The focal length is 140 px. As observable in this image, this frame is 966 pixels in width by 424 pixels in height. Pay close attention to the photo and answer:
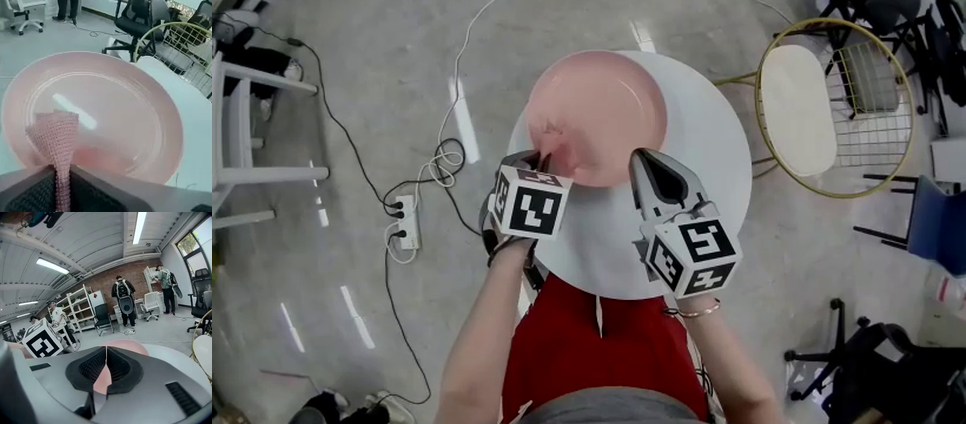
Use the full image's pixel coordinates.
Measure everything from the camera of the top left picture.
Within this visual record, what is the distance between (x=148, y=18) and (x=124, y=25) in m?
0.46

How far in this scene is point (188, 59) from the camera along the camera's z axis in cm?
119.5

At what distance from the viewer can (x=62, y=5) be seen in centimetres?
189.3

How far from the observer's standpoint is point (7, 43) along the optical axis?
1.38 metres

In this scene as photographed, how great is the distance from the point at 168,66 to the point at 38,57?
1.23 meters

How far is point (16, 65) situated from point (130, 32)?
1.17m

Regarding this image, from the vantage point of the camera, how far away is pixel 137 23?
149.6 cm

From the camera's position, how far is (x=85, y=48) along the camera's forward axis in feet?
5.52

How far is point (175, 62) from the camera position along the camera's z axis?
106.1cm

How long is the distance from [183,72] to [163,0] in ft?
2.03

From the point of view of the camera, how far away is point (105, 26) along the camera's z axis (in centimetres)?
238.6

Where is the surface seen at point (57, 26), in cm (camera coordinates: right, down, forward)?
(-70.8, -127.5, 196.3)

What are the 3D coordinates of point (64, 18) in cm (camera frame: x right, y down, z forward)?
(-62.6, -150.5, 211.5)

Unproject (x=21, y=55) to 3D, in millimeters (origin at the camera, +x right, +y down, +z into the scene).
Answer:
(-889, -553, 1292)

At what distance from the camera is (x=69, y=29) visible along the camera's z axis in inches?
77.04

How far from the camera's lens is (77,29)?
2009 mm
